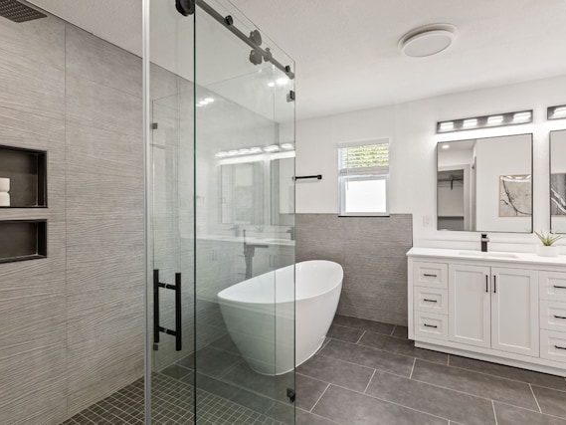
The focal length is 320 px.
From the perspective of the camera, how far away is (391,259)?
3.74 meters

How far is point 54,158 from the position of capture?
1.92 m

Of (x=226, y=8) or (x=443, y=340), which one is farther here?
(x=443, y=340)

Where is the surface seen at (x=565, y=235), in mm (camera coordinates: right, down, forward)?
(2566, 209, 3004)

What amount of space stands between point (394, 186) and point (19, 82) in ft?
11.5

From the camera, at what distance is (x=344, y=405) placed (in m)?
2.20

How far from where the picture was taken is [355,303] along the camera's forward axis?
3945mm

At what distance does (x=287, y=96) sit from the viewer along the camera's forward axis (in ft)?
6.69

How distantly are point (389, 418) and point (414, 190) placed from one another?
2390 millimetres

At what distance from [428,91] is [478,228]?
1503mm

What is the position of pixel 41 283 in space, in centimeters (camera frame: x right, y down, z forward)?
(-145, 42, 184)

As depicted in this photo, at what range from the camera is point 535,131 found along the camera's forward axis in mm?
3121

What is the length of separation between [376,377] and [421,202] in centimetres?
197

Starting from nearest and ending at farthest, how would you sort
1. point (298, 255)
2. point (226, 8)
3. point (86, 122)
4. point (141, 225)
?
point (226, 8) < point (86, 122) < point (141, 225) < point (298, 255)

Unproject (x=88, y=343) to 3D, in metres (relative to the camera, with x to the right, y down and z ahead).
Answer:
(-1.32, 0.89, 2.09)

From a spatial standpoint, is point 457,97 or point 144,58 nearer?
point 144,58

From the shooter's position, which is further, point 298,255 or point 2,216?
point 298,255

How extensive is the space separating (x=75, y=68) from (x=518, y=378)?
397cm

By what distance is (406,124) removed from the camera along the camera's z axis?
12.1ft

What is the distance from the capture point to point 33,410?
179cm

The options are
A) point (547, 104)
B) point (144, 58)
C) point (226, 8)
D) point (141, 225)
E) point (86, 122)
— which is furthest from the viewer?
point (547, 104)

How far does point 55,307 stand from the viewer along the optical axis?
1.91 metres

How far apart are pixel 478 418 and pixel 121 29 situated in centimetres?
344
